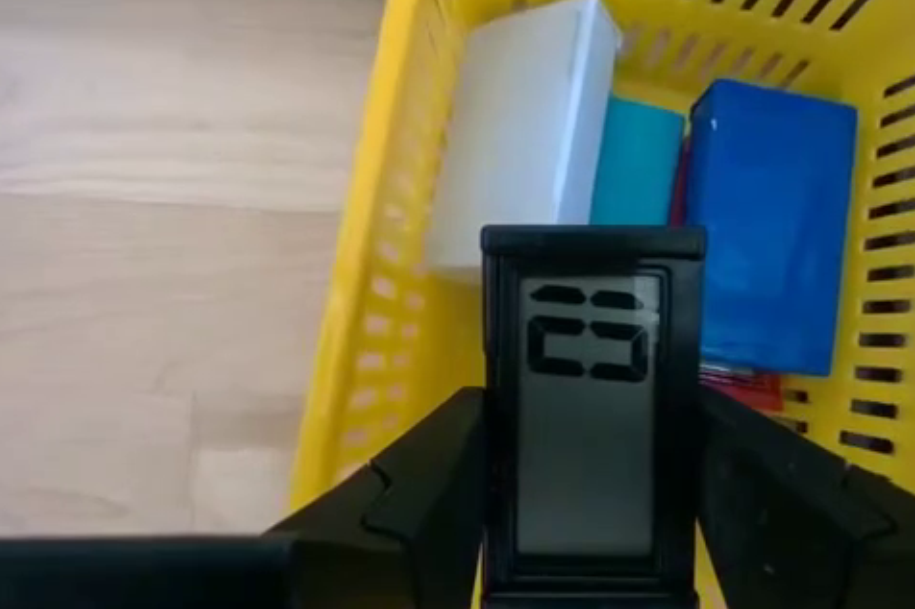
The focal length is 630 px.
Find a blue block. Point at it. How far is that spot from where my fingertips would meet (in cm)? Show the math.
Where the fingertips would meet: pixel (586, 416), depth ≈ 10.9 cm
Blue block: pixel (771, 166), depth ≈ 13.8 cm
Ahead = object depth - fingertip depth = 13.8 - 10.9 = 2.9 cm
Right of the fingertips ≈ 4.4 cm
Down from the fingertips ≈ -5.0 cm
Total distance = √(ahead² + right² + down²) = √(2.9² + 4.4² + (-5.0)²) = 7.3 cm
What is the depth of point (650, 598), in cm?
9.9
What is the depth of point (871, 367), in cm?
13.7
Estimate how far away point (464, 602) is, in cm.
8.4
